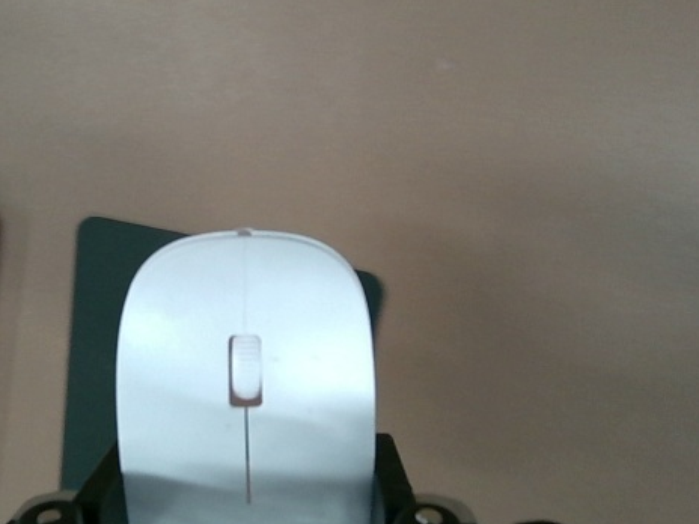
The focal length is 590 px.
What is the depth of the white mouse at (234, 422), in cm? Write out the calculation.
Real span ≈ 5.6 cm
Endpoints: (118, 422), (374, 422)
Span in the image = 374 - 118 = 256 px
Depth = focal length * real span / span in the image = 590 * 5.6 / 256 = 12.9 cm
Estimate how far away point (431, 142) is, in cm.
26.8
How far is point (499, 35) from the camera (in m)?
0.25
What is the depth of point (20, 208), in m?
0.31
